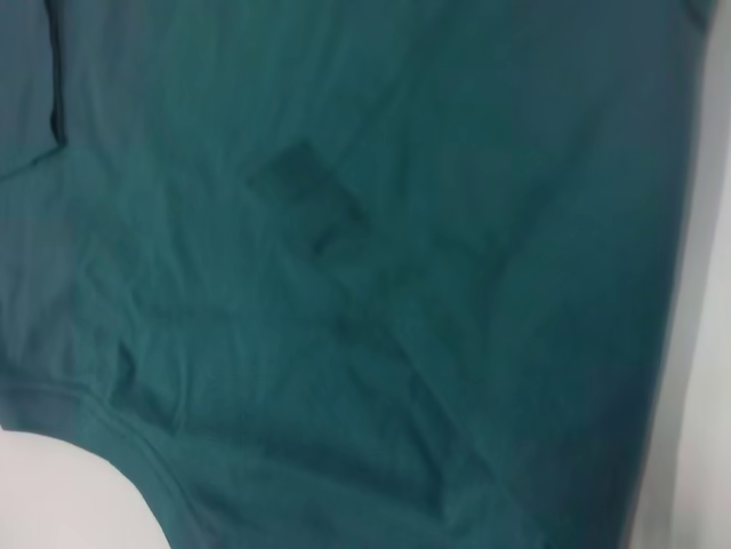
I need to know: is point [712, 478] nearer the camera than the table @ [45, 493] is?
Yes
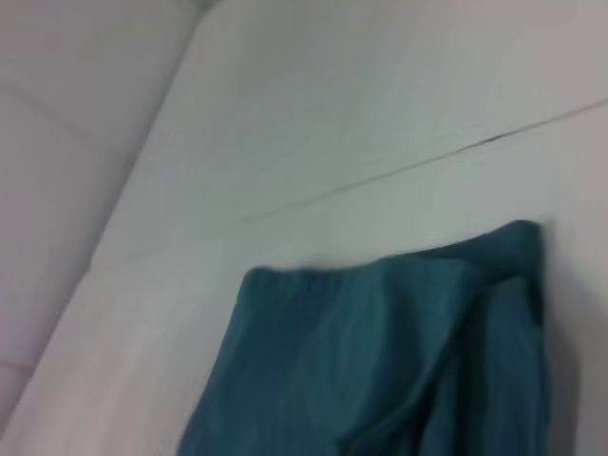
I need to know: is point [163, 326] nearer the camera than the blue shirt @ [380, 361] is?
No
